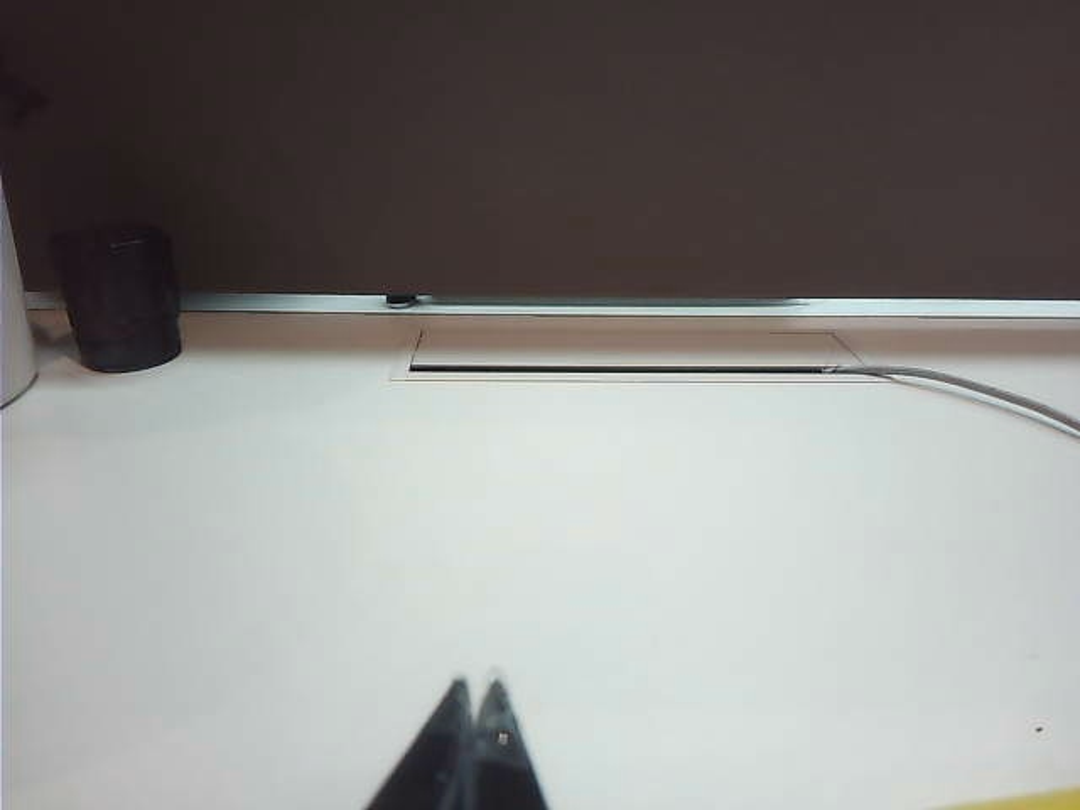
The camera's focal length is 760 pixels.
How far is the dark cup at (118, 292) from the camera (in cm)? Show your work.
Physical size ≈ 11.1 cm
Opposite edges: (106, 226), (133, 370)
Apparent size = √((133 − 106)² + (370 − 226)²) = 147 px
Depth = focal length × physical size / apparent size = 760 × 11.1 / 147 = 57.4 cm
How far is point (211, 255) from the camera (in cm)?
69.3
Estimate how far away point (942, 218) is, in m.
0.698
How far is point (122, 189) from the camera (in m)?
0.661
